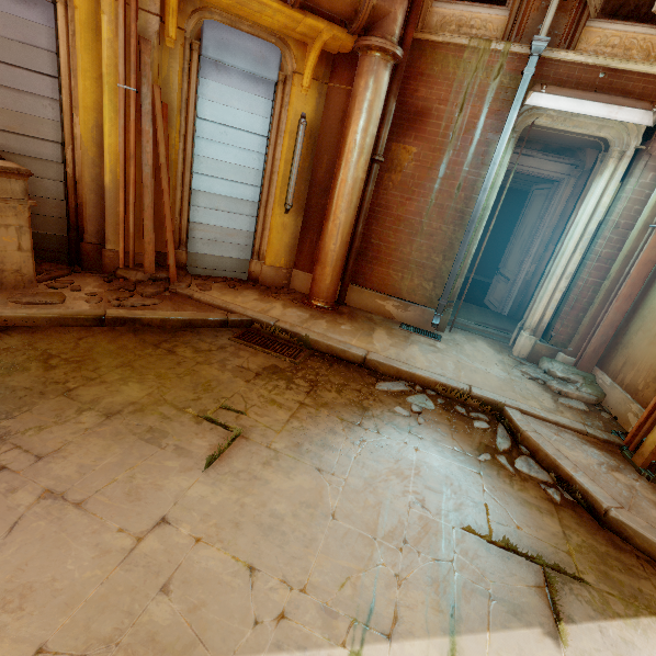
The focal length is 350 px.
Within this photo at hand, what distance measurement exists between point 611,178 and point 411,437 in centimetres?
518

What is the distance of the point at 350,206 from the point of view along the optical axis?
588 cm

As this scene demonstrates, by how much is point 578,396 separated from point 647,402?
0.81 meters

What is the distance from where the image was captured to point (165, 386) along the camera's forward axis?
3.73m

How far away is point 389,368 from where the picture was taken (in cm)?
503

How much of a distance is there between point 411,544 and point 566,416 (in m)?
3.42

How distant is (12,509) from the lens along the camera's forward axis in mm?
2248

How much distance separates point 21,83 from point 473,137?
6565mm

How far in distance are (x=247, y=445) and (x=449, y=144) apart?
18.0 ft

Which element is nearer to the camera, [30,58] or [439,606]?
[439,606]

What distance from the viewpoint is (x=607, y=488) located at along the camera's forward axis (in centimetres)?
357

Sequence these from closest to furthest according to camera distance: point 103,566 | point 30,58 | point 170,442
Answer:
1. point 103,566
2. point 170,442
3. point 30,58

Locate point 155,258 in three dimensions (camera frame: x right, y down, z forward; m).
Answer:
(-2.93, -1.18, 5.97)

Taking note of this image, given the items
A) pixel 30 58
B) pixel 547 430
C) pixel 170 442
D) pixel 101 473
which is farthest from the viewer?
pixel 30 58

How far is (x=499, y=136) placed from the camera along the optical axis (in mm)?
5500

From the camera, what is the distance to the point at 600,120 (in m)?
5.28

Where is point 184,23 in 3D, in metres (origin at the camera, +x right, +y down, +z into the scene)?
(-2.03, -4.31, 5.02)

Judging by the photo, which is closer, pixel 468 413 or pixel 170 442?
pixel 170 442

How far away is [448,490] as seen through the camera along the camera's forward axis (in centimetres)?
326

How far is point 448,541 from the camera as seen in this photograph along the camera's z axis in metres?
2.76

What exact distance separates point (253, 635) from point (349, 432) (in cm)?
199

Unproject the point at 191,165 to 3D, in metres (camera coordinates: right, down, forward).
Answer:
(-2.29, -2.73, 5.92)

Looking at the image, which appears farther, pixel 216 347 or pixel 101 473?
pixel 216 347
